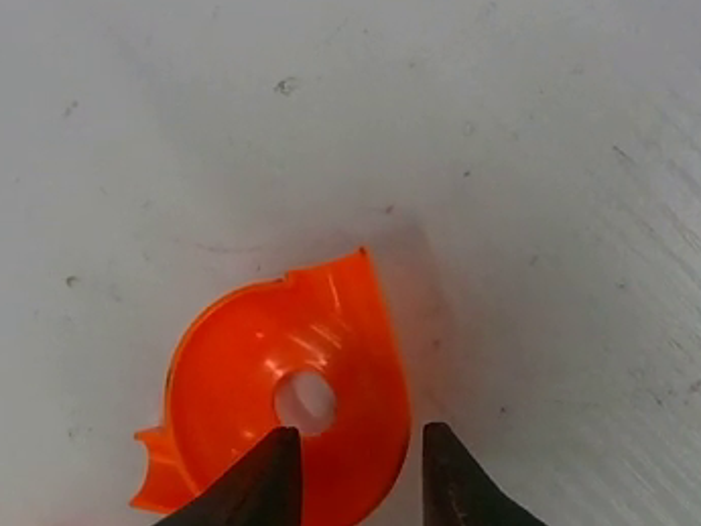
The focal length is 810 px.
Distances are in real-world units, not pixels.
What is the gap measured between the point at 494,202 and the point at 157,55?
0.077 m

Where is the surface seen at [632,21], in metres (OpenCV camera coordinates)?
(0.050, -0.042, 0.143)

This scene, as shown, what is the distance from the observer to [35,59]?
0.182 m

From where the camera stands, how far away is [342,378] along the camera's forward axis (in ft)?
0.462

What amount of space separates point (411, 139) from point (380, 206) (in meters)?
0.014

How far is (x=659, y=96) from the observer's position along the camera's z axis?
141mm

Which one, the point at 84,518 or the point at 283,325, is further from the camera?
the point at 84,518

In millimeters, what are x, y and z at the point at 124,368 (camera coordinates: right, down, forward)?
(-48, 23, 173)

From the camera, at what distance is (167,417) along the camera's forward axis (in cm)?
15.0

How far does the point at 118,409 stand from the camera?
17.4 centimetres

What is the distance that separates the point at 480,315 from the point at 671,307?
0.034 metres

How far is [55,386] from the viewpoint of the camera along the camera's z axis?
17.9 centimetres

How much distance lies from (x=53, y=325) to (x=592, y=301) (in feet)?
0.377

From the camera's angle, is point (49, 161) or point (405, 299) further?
point (49, 161)

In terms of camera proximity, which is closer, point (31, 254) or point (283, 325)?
point (283, 325)

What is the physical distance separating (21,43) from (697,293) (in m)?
0.150

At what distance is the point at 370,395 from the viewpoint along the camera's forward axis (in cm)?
13.9

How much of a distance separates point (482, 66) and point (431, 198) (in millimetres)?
26

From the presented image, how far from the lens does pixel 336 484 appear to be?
0.140m

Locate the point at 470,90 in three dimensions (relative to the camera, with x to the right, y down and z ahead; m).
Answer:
(0.022, -0.032, 0.152)

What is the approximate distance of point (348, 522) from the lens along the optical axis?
0.139 metres
